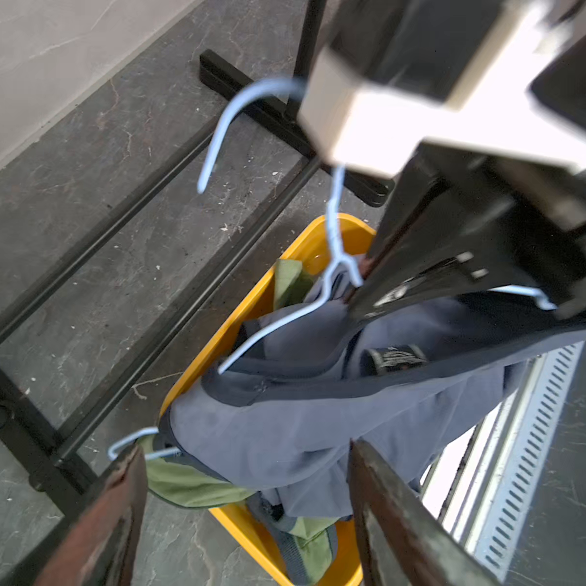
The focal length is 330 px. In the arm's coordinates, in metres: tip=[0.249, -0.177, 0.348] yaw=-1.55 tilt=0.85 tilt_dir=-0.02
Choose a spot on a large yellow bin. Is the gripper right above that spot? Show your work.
Large yellow bin: at (307, 249)
Where the gripper would land: (238, 440)
Offset right in the image ~ 0.098 m
Offset up in the image ~ 0.221 m
Image right, in the arm's axes = (cos(yaw), sin(yaw)) = (cos(-1.55), sin(-1.55)) = (0.021, -1.000)
Image up, in the arm's axes = (-sin(yaw), cos(yaw)) = (1.000, 0.021)
Move = offset right * image right + offset up * image up = 0.098 * (0.021, -1.000) + 0.221 * (1.000, 0.021) = (0.223, -0.093) m
Target = tip + move = (0.249, -0.177) + (0.223, -0.093) = (0.472, -0.270) m
Length of the move = sqrt(0.223**2 + (-0.093)**2) = 0.242 m
Lined up (within 0.02 m)? 0.242 >= 0.02, so no
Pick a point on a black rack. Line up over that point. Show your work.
Black rack: at (1, 411)
Where the gripper would land: (238, 440)
Offset right in the image ~ -0.261 m
Offset up in the image ~ 0.021 m
Image right, in the arm's axes = (cos(yaw), sin(yaw)) = (cos(-1.55), sin(-1.55)) = (0.021, -1.000)
Image up, in the arm's axes = (-sin(yaw), cos(yaw)) = (1.000, 0.021)
Move = offset right * image right + offset up * image up = -0.261 * (0.021, -1.000) + 0.021 * (1.000, 0.021) = (0.016, 0.261) m
Target = tip + move = (0.249, -0.177) + (0.016, 0.261) = (0.265, 0.084) m
Length of the move = sqrt(0.016**2 + 0.261**2) = 0.261 m
Already lined up (within 0.02 m)? 0.261 >= 0.02, so no
